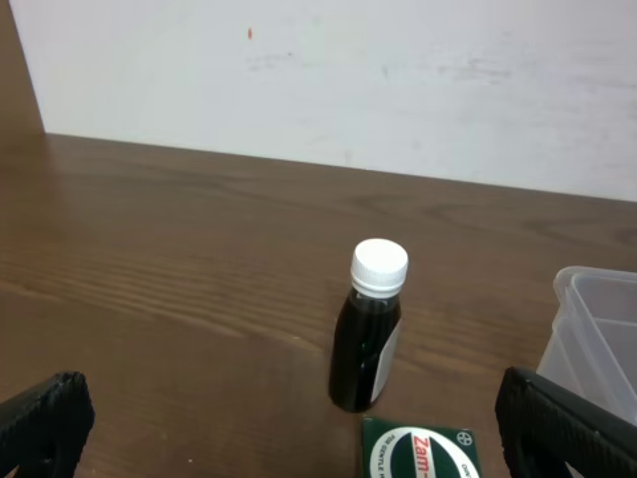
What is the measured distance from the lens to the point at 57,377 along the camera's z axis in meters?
0.082

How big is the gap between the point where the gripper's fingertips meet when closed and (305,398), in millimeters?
202

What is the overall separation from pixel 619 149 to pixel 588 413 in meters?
0.583

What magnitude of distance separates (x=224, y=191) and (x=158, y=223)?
0.102 metres

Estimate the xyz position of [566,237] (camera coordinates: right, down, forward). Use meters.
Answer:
(0.270, -0.002, 0.492)

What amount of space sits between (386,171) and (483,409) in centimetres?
53.3

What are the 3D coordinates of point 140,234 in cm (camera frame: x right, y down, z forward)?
(-18.6, -0.5, 43.5)

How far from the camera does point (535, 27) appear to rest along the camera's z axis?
0.492m

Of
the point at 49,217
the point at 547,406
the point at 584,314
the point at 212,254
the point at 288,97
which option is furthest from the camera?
the point at 288,97

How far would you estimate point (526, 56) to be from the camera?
1.664 feet

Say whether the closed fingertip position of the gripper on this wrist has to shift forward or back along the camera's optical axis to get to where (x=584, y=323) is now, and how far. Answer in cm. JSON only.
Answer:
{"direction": "forward", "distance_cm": 13.5}

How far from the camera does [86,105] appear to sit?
636mm

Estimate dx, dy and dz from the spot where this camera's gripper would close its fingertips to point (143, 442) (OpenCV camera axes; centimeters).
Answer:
(-9.5, 8.7, 15.2)

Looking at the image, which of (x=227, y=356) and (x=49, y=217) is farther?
(x=49, y=217)

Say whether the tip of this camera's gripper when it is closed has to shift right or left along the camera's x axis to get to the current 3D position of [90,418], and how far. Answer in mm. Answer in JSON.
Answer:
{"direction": "left", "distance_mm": 44}

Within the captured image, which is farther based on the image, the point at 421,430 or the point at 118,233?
the point at 118,233

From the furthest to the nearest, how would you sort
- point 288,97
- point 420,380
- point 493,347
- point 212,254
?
point 288,97, point 212,254, point 493,347, point 420,380

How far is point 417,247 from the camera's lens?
45.2cm

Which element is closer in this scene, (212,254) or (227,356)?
(227,356)

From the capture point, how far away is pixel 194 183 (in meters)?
0.543

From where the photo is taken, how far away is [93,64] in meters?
0.601

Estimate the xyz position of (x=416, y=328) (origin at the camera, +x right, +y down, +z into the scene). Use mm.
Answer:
(77, 71, 350)

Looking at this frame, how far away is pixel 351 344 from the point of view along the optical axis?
9.94 inches

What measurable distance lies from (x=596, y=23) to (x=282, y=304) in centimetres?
45.1

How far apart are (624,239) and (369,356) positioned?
1.296 feet

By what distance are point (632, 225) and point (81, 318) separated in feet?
1.932

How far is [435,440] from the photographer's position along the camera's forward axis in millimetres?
239
